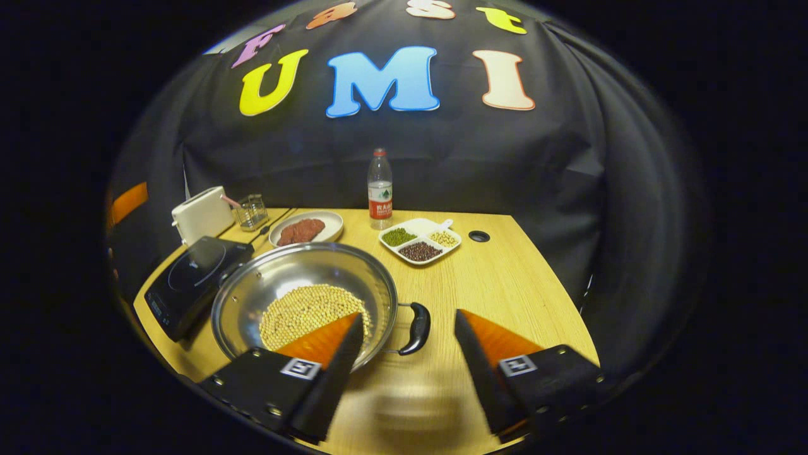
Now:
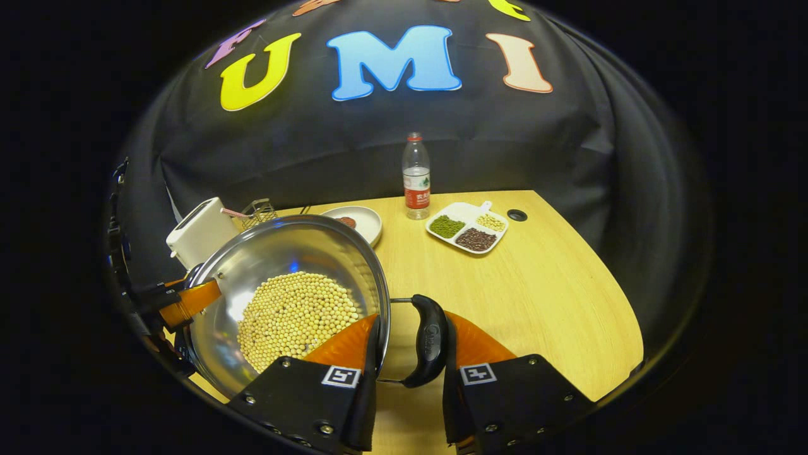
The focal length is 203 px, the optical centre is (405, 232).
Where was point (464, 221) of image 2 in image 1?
[417, 234]
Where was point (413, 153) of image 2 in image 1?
[377, 167]
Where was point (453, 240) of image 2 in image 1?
[397, 249]
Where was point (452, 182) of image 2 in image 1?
[423, 200]
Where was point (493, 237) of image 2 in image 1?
[439, 252]
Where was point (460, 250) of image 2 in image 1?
[401, 259]
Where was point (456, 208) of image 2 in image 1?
[415, 223]
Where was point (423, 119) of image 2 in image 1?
[401, 137]
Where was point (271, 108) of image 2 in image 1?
[277, 117]
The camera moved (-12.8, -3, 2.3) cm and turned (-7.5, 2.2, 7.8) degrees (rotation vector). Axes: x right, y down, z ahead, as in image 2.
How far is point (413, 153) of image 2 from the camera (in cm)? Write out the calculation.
Match in image 1: (377, 167)
Lens distortion: too large to triangulate
Depth ≈ 40.2 cm
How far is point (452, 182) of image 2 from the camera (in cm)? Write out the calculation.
Match in image 1: (423, 200)
Lens distortion: too large to triangulate
Depth ≈ 57.7 cm
